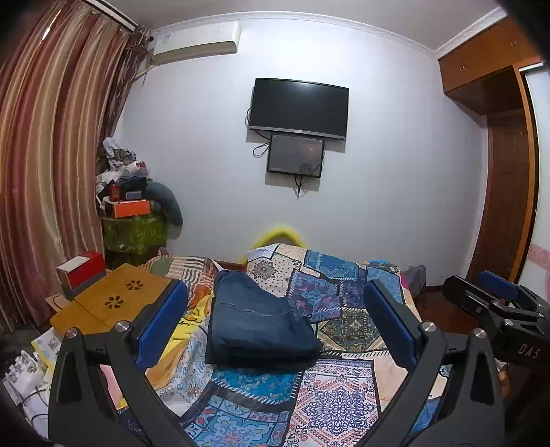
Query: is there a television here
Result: Yes
